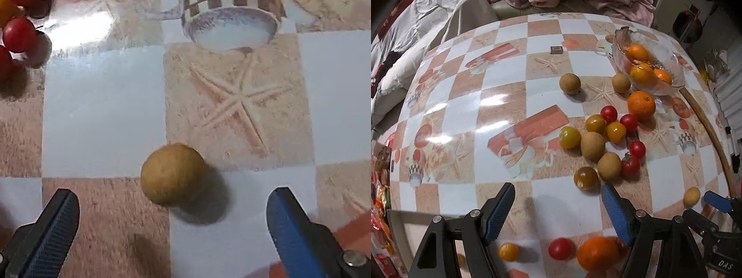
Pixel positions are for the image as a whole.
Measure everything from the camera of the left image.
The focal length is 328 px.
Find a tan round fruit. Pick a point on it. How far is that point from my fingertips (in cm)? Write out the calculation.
Where the fingertips would meet: pixel (174, 200), depth ≈ 12.9 cm
Tan round fruit: pixel (172, 175), depth ≈ 12.0 cm
Ahead = object depth - fingertip depth = 12.0 - 12.9 = -0.9 cm
Right of the fingertips ≈ -0.1 cm
Down from the fingertips ≈ -1.2 cm
Total distance = sqrt(ahead^2 + right^2 + down^2) = sqrt((-0.9)^2 + (-0.1)^2 + (-1.2)^2) = 1.5 cm
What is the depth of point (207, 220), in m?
0.136
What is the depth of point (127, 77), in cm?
15.7
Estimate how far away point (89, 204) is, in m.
0.147
